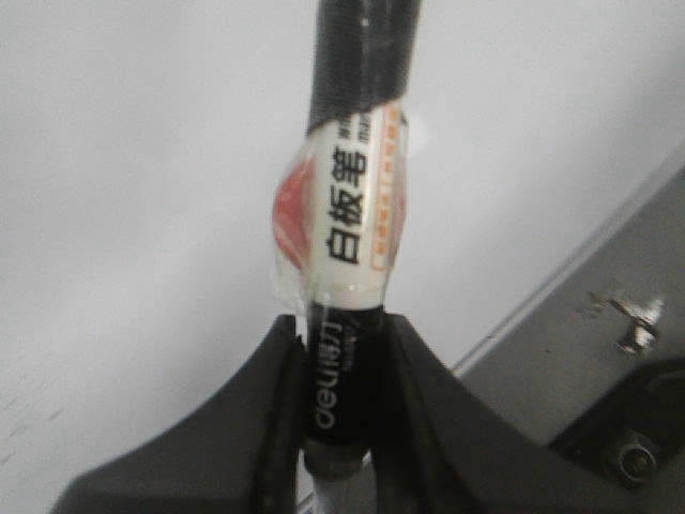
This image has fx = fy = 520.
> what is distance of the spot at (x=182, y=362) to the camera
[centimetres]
about 29.7 centimetres
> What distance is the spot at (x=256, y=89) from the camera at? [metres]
about 0.245 metres
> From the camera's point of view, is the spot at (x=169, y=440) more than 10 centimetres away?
no
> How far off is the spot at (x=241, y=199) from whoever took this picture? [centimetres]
about 26.7 centimetres
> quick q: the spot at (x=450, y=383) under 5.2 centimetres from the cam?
no
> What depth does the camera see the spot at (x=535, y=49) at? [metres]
about 0.304 metres
